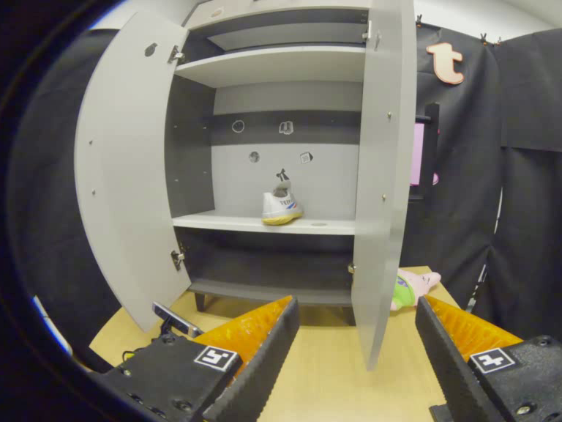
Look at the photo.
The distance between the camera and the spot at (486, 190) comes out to 79.2 centimeters.
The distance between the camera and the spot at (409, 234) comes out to 98.2 centimeters.
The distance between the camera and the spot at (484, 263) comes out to 88.4 centimeters.
